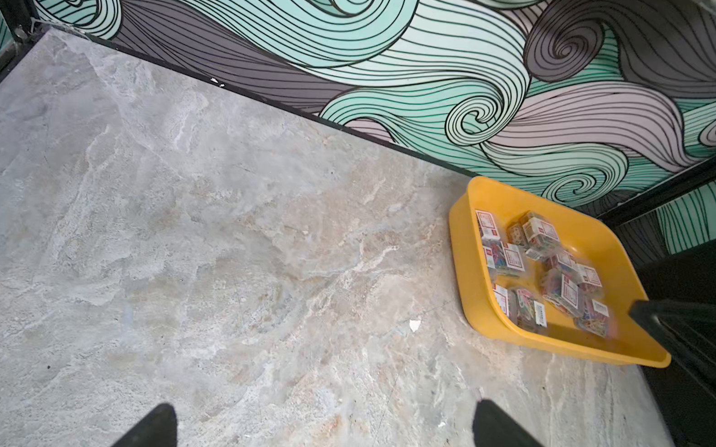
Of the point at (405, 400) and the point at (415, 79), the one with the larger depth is the point at (415, 79).
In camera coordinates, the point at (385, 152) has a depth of 22.5 in.
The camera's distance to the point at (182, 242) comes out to 12.9 in.
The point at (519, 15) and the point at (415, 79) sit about 6.1 in from each other.
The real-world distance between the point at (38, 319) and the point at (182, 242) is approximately 5.4 in.
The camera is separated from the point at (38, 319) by 9.4 in.
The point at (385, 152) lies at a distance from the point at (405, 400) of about 14.9 in.
